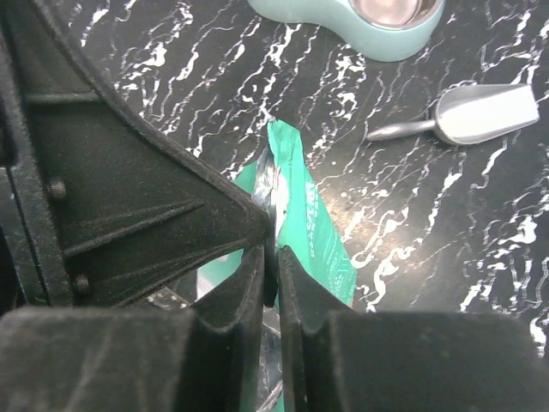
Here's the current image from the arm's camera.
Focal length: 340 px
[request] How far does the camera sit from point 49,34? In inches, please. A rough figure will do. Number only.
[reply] 3
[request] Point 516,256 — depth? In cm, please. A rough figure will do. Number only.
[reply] 47
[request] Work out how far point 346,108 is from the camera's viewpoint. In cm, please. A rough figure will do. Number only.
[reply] 50
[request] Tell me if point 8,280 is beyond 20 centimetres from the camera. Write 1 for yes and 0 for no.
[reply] 0
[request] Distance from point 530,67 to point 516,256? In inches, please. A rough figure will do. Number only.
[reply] 11
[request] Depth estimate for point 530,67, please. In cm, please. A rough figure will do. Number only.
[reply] 49
